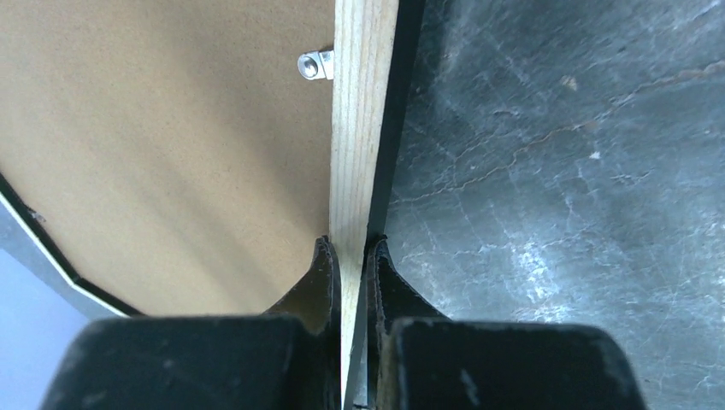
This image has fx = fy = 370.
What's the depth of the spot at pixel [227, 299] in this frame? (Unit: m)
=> Somewhere near 0.268 meters.
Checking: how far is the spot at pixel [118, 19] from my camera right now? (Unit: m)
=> Depth: 0.146 meters.
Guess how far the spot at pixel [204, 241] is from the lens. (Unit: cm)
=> The spot at pixel [204, 241] sits about 22.8 centimeters away.
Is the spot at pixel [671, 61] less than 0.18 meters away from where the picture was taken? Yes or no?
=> Yes
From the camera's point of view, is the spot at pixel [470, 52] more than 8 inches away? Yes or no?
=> No
